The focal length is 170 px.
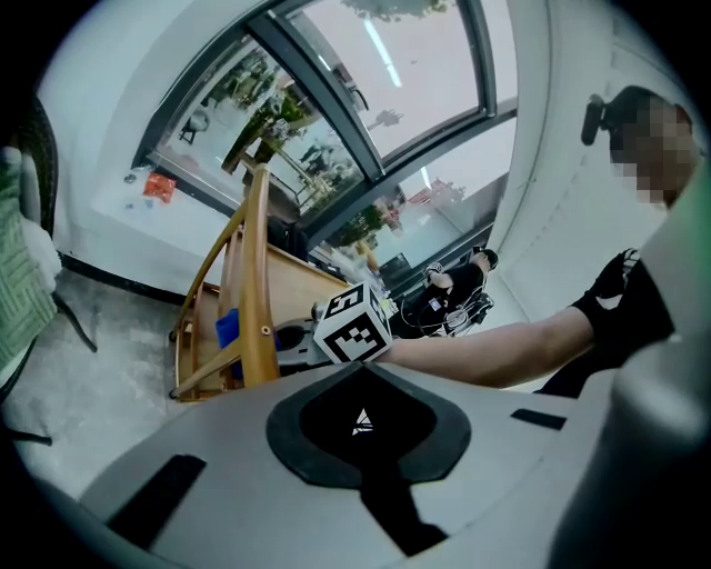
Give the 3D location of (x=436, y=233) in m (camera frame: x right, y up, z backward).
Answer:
(0.870, 0.554, -1.770)

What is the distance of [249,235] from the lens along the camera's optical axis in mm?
162

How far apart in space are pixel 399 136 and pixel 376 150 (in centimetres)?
17.1

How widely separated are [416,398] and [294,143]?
3.019 feet

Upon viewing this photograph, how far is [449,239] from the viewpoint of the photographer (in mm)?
1999

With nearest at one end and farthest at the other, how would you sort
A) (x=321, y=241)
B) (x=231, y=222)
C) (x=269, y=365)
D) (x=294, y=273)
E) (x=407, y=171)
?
1. (x=269, y=365)
2. (x=231, y=222)
3. (x=294, y=273)
4. (x=407, y=171)
5. (x=321, y=241)

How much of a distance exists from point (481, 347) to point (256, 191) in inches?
15.41

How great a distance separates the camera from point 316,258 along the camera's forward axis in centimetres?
114.6

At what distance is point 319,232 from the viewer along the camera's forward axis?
2.993 feet

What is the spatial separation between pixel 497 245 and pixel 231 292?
335.1cm

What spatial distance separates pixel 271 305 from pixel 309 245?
0.707 metres

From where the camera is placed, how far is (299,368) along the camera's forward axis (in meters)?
0.175

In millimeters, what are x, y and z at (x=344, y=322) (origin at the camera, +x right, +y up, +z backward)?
(-14, -39, -159)

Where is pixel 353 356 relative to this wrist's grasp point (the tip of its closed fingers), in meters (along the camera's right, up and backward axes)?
(-0.014, -0.025, -0.059)

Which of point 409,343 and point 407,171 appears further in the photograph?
point 407,171

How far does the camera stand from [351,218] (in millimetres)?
913

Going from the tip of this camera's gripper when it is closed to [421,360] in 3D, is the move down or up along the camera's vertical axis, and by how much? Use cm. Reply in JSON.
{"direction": "down", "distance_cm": 4.6}

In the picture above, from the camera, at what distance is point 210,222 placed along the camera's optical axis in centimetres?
54.0

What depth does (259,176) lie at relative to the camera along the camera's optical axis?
8.93 inches

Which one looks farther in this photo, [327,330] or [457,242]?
[457,242]

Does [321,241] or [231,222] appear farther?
[321,241]

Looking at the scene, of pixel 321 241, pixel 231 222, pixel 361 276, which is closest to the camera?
pixel 231 222

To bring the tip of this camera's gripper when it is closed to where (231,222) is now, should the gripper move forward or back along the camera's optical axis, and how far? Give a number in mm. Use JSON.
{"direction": "forward", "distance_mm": 138}

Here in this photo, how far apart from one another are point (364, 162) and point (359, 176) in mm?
136

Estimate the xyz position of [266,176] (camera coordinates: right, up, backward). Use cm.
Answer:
(-15.9, 18.2, -23.7)

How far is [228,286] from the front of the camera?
0.232 meters

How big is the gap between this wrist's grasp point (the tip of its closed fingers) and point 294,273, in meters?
0.368
